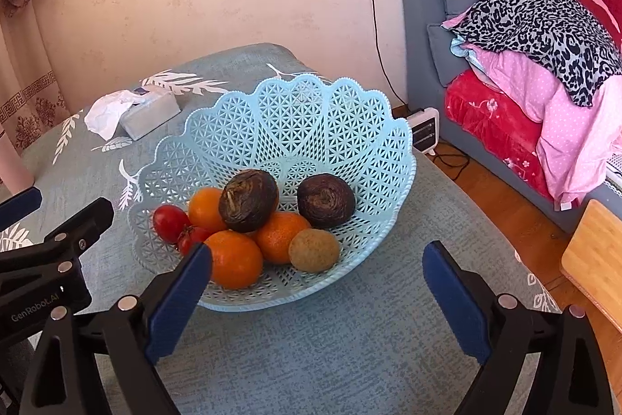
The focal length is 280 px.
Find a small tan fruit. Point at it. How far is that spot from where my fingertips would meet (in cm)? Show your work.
Where the fingertips would meet: pixel (316, 246), depth ≈ 12.9 cm
Small tan fruit: pixel (315, 250), depth ≈ 14.0 cm
Ahead = object depth - fingertip depth = 14.0 - 12.9 = 1.1 cm
Right of the fingertips ≈ -0.1 cm
Down from the fingertips ≈ 0.6 cm
Total distance = √(ahead² + right² + down²) = √(1.1² + (-0.1)² + 0.6²) = 1.3 cm
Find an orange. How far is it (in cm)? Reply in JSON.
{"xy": [235, 259], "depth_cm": 14.2}
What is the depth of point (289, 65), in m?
0.471
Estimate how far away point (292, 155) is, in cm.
26.2
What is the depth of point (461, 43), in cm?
108.1
